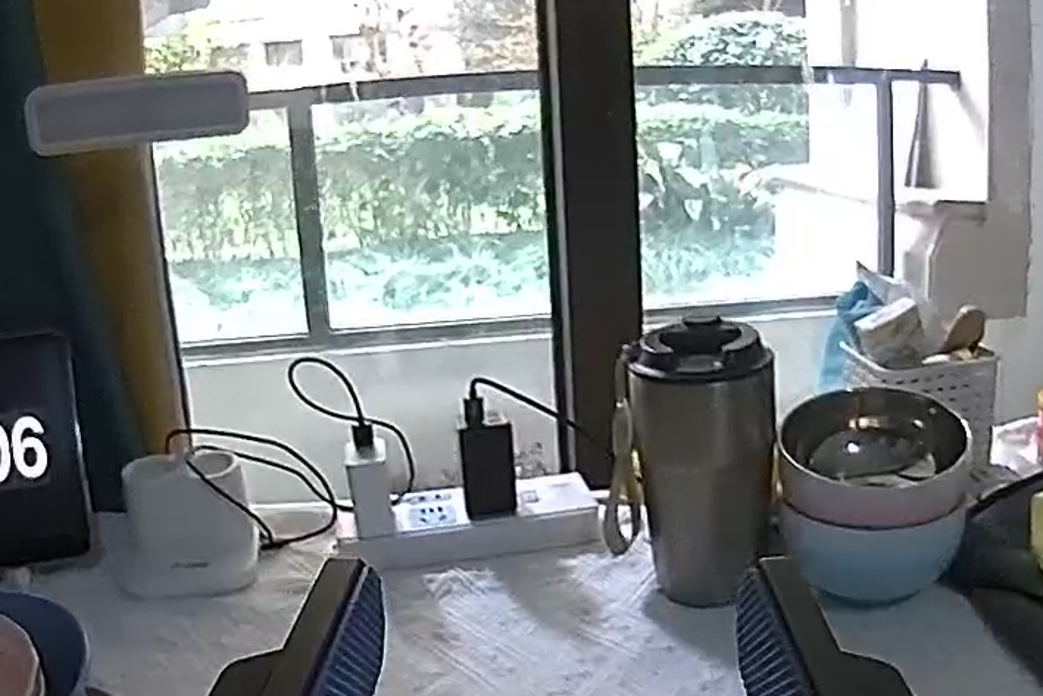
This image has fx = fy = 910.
Question: Which half of the frame is the better place to drop a tool that must not touch the steel tumbler, left or right?
Answer: left

Question: Turning the camera which way, right or left, would fail to move the steel bowl @ (868, 439) toward the centre of the frame?
Answer: left

